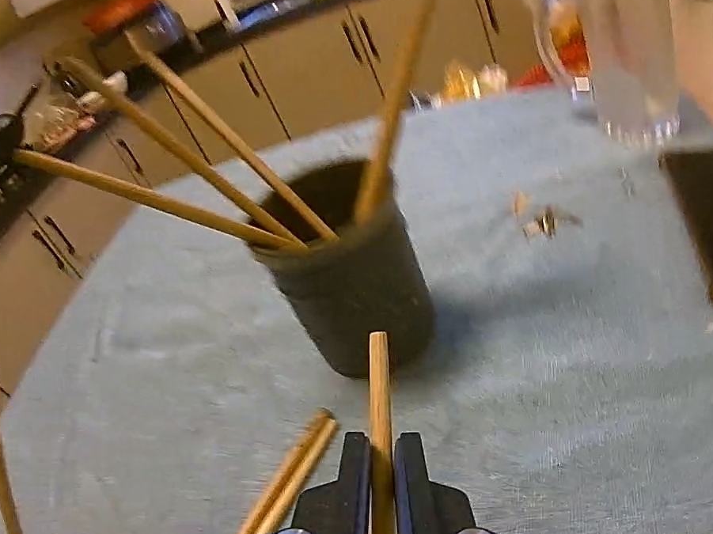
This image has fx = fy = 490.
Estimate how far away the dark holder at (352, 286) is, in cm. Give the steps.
Actual size ~ 7.0 cm
Edges: (281, 293), (413, 250)
Apparent size = sqrt((413 - 281)**2 + (293 - 250)**2) = 139 px
Depth = focal length * actual size / apparent size = 490 * 7.0 / 139 = 24.7 cm
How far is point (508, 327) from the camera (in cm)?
27.0
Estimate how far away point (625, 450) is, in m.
0.198
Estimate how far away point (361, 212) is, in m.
0.234
